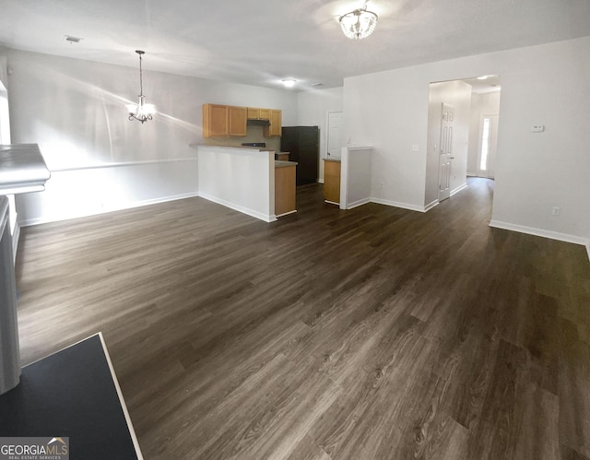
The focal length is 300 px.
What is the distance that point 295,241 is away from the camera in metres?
4.35

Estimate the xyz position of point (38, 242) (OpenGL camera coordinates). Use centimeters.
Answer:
(-363, -18, -430)

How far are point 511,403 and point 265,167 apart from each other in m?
4.28

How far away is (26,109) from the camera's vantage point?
4855mm

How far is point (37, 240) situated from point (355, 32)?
5065 millimetres

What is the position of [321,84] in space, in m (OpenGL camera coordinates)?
(0.66, 3.68, -7.68)

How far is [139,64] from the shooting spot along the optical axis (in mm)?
5727

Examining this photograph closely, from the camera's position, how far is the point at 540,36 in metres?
3.94

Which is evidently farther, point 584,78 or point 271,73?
point 271,73

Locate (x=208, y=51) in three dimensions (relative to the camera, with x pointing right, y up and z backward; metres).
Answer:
(-1.34, 2.78, -4.72)

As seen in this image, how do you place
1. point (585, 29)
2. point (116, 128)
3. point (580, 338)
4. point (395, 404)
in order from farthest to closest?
point (116, 128), point (585, 29), point (580, 338), point (395, 404)

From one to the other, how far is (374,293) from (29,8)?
4649 mm

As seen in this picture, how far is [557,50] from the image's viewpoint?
13.6 feet

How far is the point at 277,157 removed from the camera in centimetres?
827

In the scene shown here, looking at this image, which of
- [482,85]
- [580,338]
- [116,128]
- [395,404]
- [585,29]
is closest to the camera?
[395,404]

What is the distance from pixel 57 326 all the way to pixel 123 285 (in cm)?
73

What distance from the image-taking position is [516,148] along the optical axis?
4.66 meters

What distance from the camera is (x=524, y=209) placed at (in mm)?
4742

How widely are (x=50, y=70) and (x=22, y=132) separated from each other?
44.4 inches

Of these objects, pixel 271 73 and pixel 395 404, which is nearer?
pixel 395 404

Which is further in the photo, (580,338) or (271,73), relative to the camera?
(271,73)

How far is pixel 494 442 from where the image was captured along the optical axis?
152 centimetres

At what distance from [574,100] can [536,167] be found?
36.6 inches
